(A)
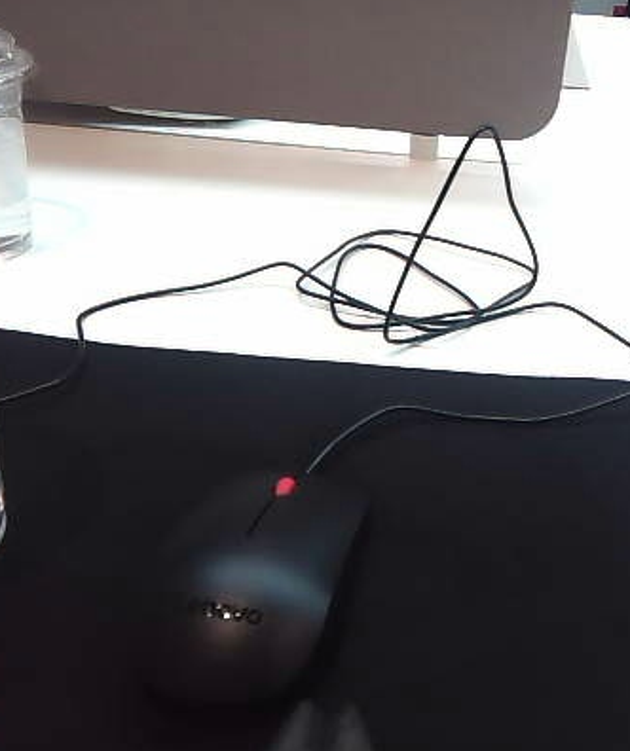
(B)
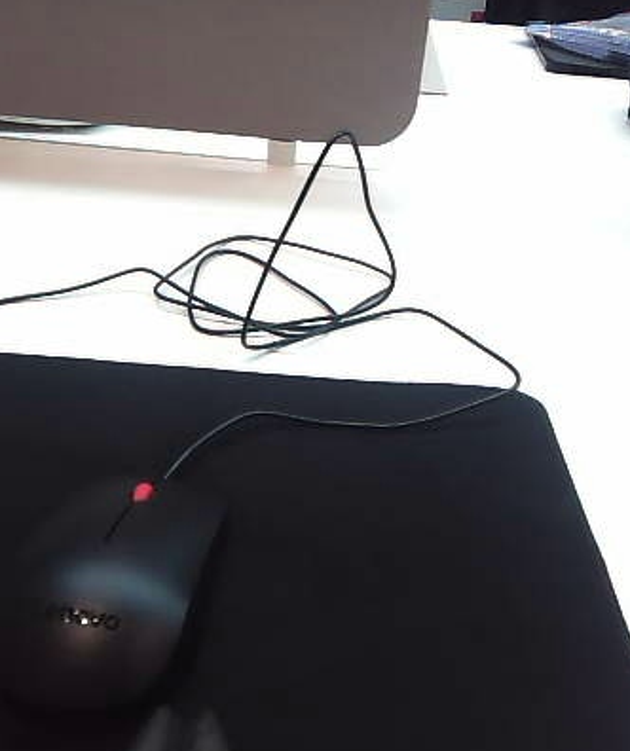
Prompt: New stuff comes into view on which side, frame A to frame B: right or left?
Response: Right.

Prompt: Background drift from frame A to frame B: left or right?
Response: Left.

